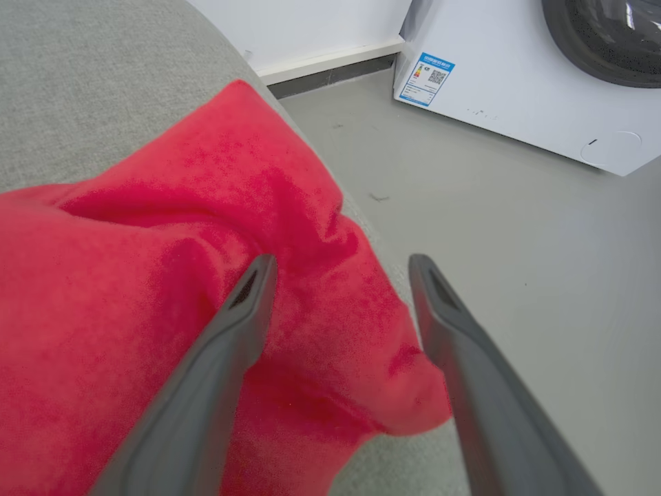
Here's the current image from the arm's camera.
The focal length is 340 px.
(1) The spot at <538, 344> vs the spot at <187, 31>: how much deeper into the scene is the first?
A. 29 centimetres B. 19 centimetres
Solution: A
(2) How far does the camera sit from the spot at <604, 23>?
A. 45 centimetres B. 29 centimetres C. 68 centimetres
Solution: A
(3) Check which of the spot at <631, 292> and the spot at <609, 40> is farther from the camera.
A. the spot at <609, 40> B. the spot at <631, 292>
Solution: B
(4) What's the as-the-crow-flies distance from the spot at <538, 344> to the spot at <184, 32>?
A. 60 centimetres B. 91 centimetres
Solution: A
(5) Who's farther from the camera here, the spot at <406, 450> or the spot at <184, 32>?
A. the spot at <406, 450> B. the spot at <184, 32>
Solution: B
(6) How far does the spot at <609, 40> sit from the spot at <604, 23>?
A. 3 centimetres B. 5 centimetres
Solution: A
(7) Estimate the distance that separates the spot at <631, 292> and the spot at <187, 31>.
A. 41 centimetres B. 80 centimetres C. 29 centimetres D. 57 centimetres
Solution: B
